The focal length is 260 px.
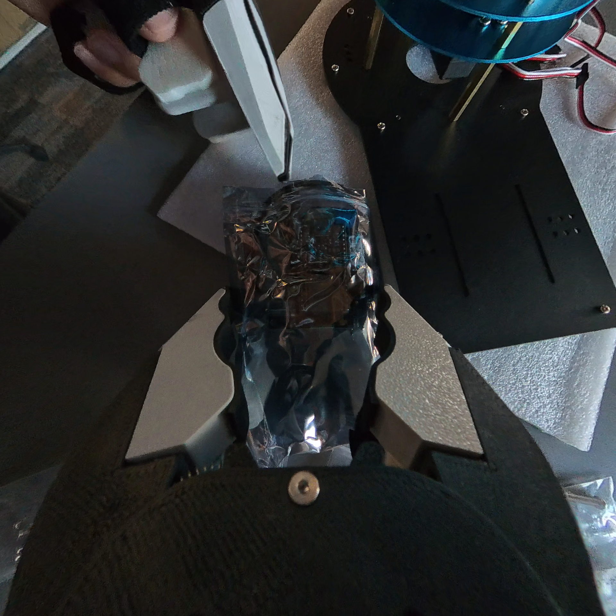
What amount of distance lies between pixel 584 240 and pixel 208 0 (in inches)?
9.22

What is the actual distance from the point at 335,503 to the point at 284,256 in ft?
0.35

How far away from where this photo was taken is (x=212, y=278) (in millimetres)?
155

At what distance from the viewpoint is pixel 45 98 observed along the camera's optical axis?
143.3 centimetres

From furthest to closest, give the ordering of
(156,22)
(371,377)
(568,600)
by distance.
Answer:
(156,22)
(371,377)
(568,600)

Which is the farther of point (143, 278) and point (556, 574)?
point (143, 278)

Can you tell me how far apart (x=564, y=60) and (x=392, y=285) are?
228 millimetres

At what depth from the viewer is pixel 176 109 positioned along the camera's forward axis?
0.13m

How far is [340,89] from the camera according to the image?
17.7cm

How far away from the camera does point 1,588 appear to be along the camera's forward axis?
4.70 inches

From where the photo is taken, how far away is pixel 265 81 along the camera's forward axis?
119 millimetres

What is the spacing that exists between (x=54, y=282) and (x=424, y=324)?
0.662 ft

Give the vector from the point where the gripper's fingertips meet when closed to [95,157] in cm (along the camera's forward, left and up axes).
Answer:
(1.7, 13.8, 8.6)

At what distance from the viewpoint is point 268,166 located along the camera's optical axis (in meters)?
0.17

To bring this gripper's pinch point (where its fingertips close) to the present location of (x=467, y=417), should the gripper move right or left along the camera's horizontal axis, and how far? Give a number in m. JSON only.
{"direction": "right", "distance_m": 0.043}

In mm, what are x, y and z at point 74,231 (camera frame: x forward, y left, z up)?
(159, 143, 47)

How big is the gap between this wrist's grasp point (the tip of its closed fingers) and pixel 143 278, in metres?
0.10

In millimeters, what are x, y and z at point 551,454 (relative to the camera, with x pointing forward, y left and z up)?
(143, -134, -81)

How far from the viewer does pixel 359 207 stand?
147mm

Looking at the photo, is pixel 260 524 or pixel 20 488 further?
pixel 20 488

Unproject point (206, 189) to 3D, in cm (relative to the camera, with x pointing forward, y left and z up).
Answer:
(16.5, 6.5, 7.6)

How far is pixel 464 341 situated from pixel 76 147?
2003mm

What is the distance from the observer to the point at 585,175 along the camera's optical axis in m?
0.18

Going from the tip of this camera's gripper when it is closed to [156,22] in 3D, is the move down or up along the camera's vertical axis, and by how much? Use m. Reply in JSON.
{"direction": "up", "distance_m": 0.111}

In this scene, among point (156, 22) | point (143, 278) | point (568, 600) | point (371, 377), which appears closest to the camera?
point (568, 600)

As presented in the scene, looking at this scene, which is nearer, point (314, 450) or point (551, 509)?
point (551, 509)
